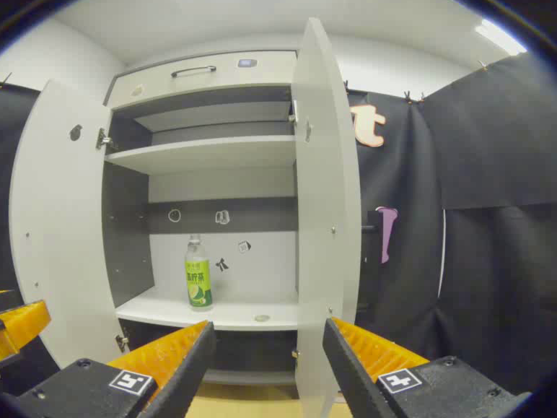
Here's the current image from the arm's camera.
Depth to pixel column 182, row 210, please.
65.7 centimeters
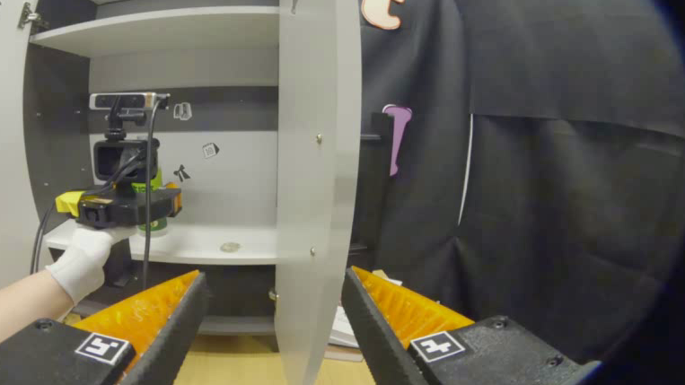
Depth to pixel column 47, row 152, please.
30.2 centimeters
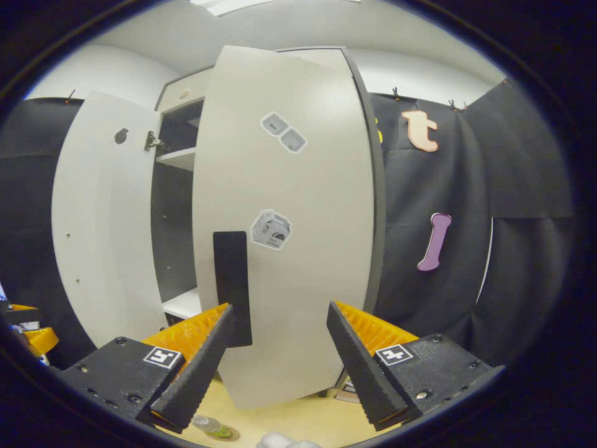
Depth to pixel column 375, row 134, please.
28.4 centimeters
